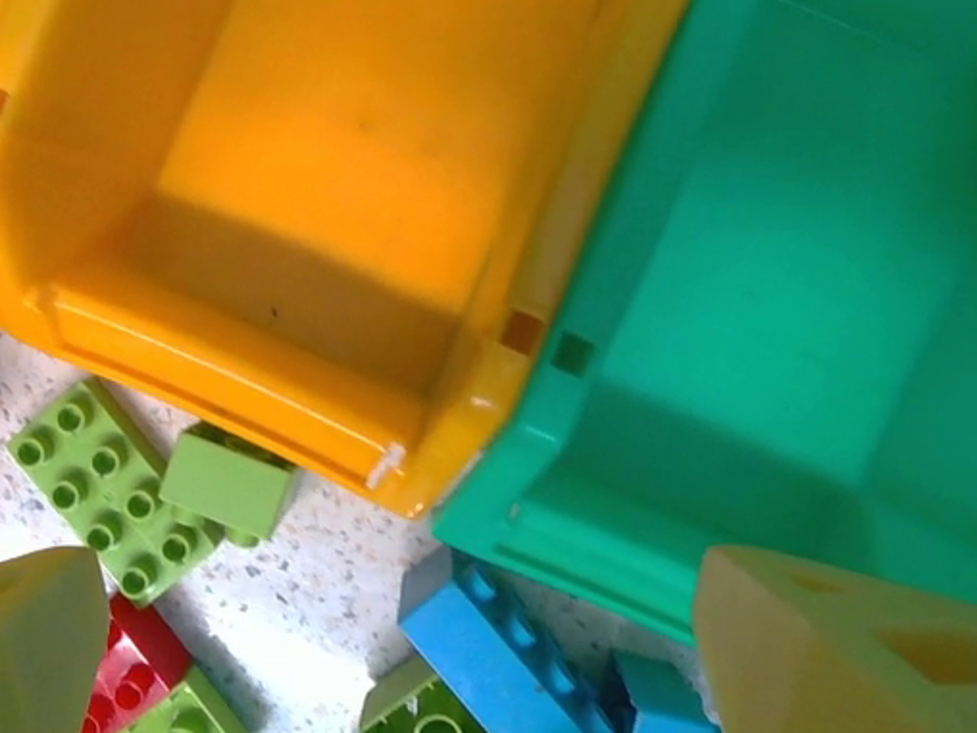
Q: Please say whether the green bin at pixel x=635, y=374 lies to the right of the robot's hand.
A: yes
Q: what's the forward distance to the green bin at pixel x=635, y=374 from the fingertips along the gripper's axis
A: 117 mm
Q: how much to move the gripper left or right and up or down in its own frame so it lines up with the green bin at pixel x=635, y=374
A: right 69 mm, down 41 mm
